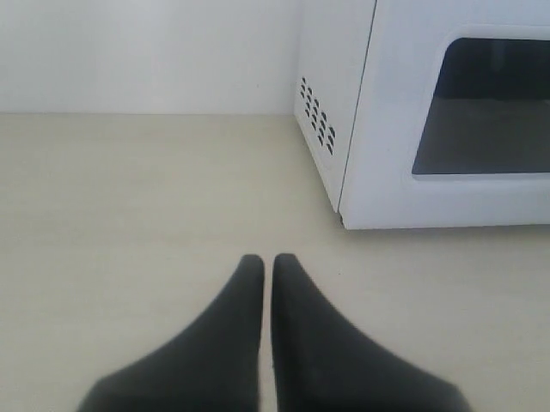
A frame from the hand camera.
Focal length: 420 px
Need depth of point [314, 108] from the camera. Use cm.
51.0 centimeters
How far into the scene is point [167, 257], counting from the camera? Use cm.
38.6 centimeters
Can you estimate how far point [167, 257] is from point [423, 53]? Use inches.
10.8 inches
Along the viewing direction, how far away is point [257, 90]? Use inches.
25.0 inches
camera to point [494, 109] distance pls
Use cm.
36.2 centimeters
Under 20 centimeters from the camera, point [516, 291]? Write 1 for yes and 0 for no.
0
